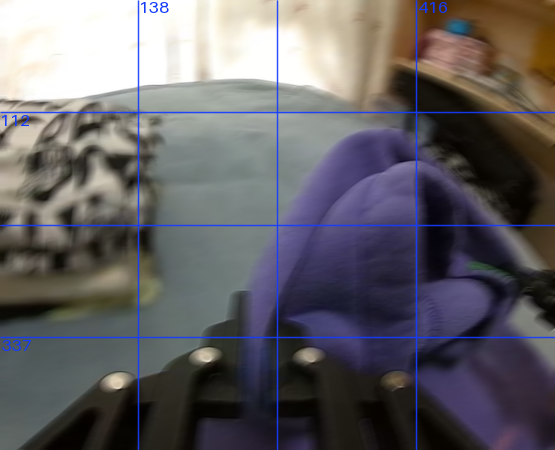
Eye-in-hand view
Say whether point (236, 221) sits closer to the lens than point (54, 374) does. no
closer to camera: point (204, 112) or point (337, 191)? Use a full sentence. In this photo, of point (204, 112) and point (337, 191), the one closer to the camera is point (337, 191).
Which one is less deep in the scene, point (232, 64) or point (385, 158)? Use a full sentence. Between point (232, 64) and point (385, 158), the one closer to the camera is point (385, 158).
